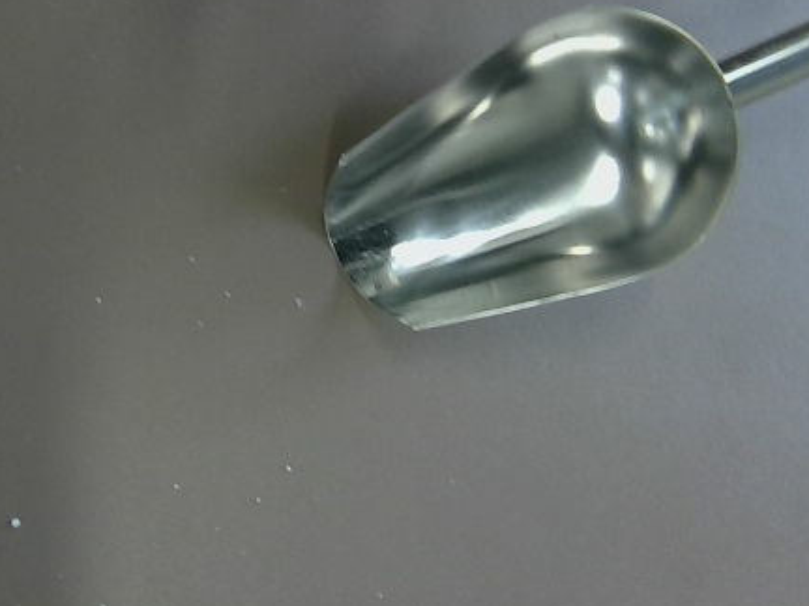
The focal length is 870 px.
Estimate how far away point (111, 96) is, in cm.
32.3
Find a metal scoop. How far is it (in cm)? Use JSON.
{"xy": [555, 174], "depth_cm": 31.6}
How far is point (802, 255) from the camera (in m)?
0.357
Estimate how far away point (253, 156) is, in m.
0.329
